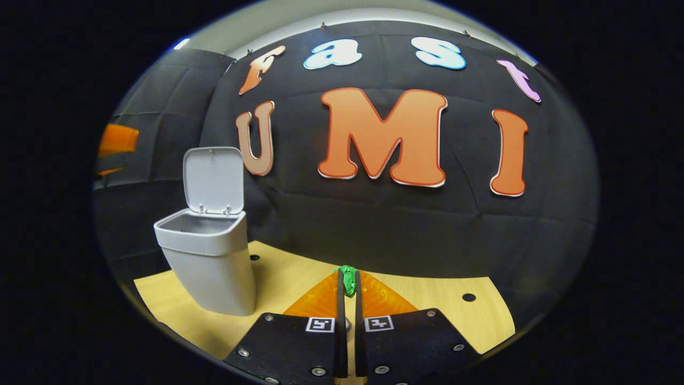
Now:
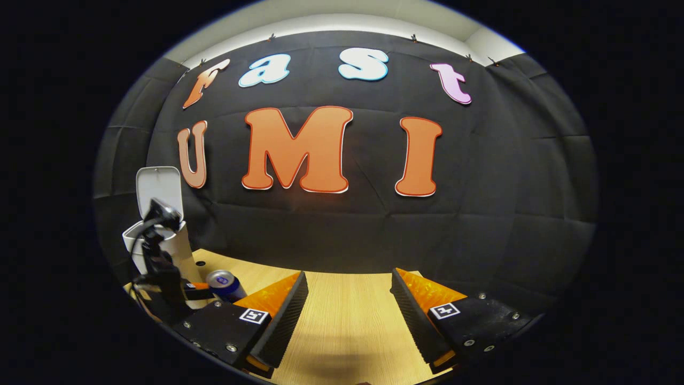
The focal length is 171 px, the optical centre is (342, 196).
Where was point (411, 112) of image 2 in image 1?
[499, 105]
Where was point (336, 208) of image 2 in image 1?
[424, 204]
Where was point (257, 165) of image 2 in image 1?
[338, 150]
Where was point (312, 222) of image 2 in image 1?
[399, 219]
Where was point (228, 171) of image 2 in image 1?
[299, 157]
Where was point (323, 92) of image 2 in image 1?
[407, 75]
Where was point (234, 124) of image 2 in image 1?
[307, 106]
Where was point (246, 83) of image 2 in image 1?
[313, 65]
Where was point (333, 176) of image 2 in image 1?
[429, 166]
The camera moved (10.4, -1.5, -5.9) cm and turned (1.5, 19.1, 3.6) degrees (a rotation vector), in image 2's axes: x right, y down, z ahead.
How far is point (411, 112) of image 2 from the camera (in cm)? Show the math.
Same point in image 1: (499, 105)
Lens distortion: too large to triangulate
Depth by eye ≈ 48.0 cm
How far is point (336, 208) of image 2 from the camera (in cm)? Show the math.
Same point in image 1: (424, 204)
Lens distortion: too large to triangulate
Depth by eye ≈ 53.2 cm
